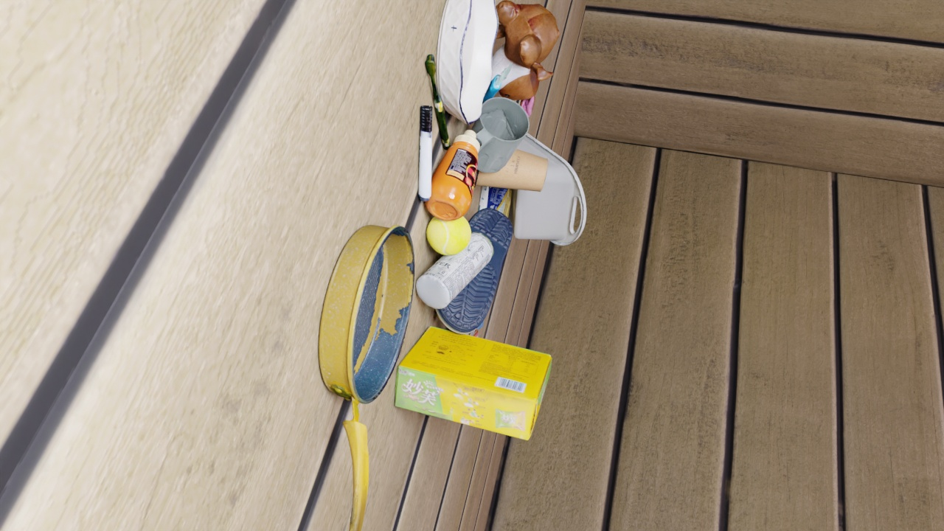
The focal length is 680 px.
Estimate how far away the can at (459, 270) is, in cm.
103.4
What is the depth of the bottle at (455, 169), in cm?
97.6
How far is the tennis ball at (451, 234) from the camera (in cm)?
100.0
